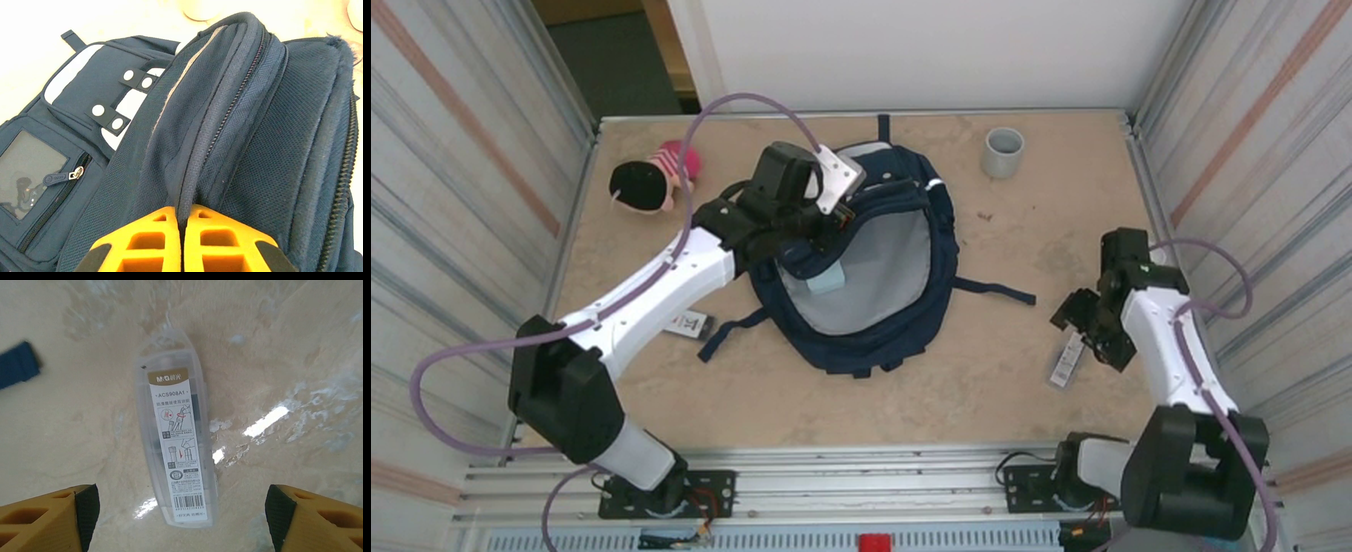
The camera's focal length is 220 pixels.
<question>Teleop check — nudging the hand 10 cm forward, would it still be short of the white printed label at pixel (177, 450)?</question>
<answer>No.</answer>
<question>What left-right shift would put the TCP in line with the white printed label at pixel (177, 450), in centimetres?</question>
<answer>0.5 left</answer>
